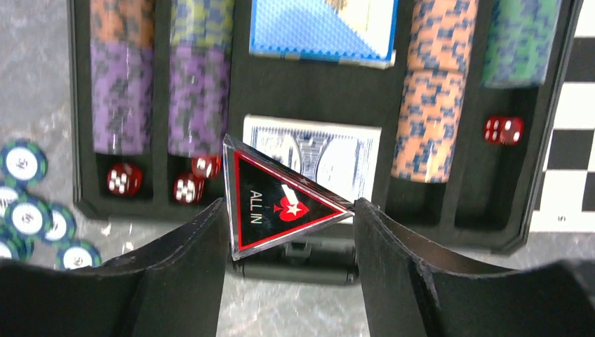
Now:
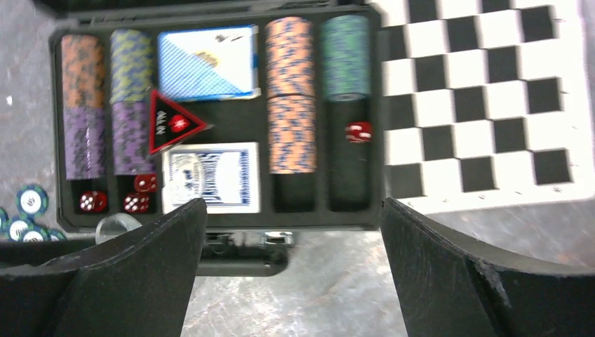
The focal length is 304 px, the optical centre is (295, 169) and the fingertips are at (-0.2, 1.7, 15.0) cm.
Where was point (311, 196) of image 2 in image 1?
[437, 207]
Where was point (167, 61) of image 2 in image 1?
out of view
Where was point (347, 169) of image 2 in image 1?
[474, 175]
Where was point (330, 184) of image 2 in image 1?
[459, 194]
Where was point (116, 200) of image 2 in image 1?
[165, 185]
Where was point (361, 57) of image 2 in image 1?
[554, 30]
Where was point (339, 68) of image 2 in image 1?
[523, 41]
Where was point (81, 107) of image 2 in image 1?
[123, 43]
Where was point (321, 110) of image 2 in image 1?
[474, 97]
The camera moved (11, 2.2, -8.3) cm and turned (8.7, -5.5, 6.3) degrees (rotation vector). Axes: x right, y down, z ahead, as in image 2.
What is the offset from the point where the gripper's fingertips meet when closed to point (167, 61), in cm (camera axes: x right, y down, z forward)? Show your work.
In image 1: out of view, so can't triangulate
Depth by eye ≈ 28.4 cm
Right of the camera ≈ -12.1 cm
Down from the camera ≈ -10.2 cm
Offset = (right, down, depth) - fingertips = (-12.1, -10.2, 28.4) - (-0.2, 1.7, 15.0) = (-11.9, -11.9, 13.4) cm
Between the fingers? no
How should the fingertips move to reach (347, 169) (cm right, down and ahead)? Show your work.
In image 1: (474, 175)
Lens distortion: small
With the camera's turn undone = (474, 175) rotated by (-8.7, 5.5, -6.3) degrees = (520, 200)
Shift in x = 520 - 347 = 173 px
Pixels from centre = 520 - 295 = 225 px
Depth = (focal length * move right - pixels from centre * move ahead) / shift = (304 * 11 - 225 * (-8.3)) / 173 = (3344 - (-1867.5)) / 173 = 5211.5 / 173 = 30.1 cm
Right of the camera = (x - centre x) * depth / focal length = (347 - 295) * 30.1 / 304 = 5.1 cm
Down from the camera = (y - centre y) * depth / focal length = (169 - 169) * 30.1 / 304 = 0.0 cm
Offset = (right, down, depth) - fingertips = (5.1, 0.0, 30.1) - (-0.2, 1.7, 15.0) = (5.3, -1.7, 15.1) cm
Between the fingers? no
